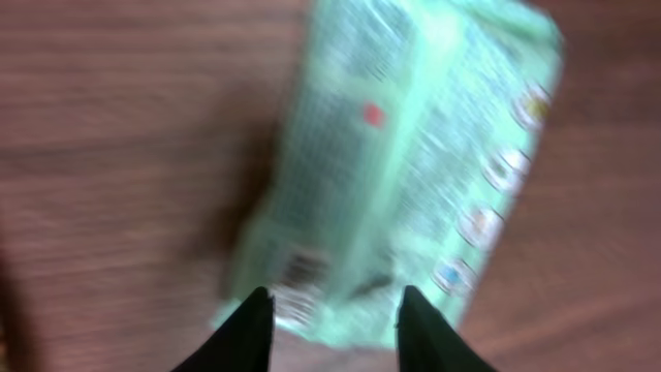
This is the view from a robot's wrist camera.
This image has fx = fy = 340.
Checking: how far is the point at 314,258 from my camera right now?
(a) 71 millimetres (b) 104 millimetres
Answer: b
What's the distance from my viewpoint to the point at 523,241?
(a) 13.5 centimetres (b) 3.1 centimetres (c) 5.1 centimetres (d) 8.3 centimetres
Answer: a
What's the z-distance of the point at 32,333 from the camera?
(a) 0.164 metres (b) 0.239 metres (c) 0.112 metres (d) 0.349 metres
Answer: c
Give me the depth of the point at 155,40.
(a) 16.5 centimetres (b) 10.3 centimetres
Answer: b
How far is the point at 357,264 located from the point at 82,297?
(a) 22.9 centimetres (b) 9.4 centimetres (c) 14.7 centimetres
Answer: b
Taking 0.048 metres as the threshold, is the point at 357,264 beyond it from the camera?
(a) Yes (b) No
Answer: a
